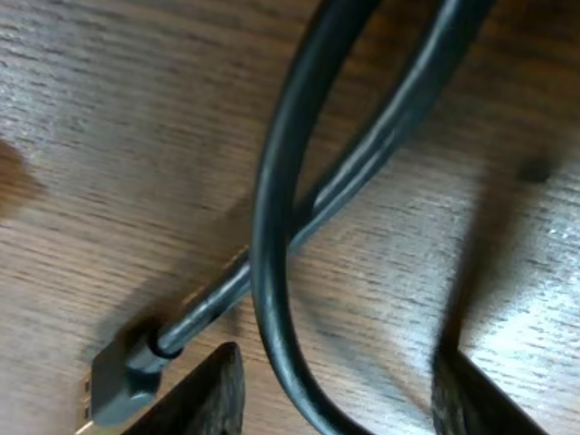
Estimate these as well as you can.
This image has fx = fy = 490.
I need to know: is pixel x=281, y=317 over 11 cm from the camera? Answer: No
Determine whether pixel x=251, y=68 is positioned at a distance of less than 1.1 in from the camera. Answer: No
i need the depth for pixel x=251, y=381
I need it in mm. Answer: 114 mm
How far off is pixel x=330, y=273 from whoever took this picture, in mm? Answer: 88 mm
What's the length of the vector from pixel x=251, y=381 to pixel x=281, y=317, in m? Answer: 0.038 m
